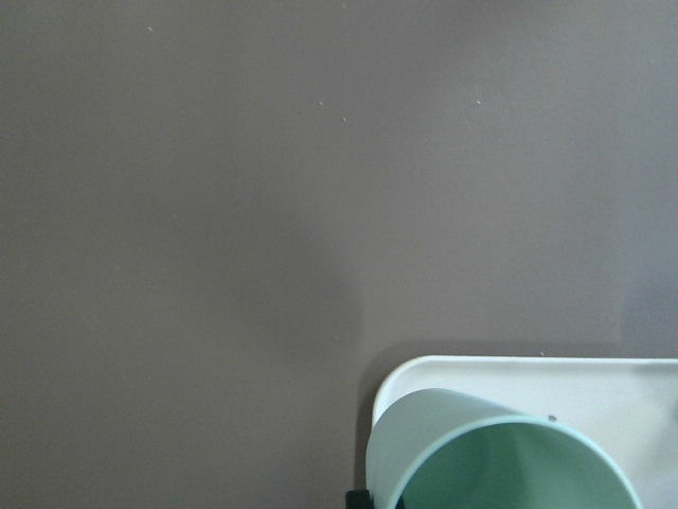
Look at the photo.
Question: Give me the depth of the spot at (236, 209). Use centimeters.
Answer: Roughly 28.8 cm from the viewpoint.

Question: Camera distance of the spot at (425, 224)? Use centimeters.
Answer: Close to 30.2 cm.

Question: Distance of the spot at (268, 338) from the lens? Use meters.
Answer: The camera is 0.285 m from the spot at (268, 338).

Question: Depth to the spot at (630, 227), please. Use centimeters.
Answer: About 32.0 cm.

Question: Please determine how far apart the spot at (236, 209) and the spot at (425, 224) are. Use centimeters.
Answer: My estimate is 11.4 cm.

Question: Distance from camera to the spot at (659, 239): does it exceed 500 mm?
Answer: nope

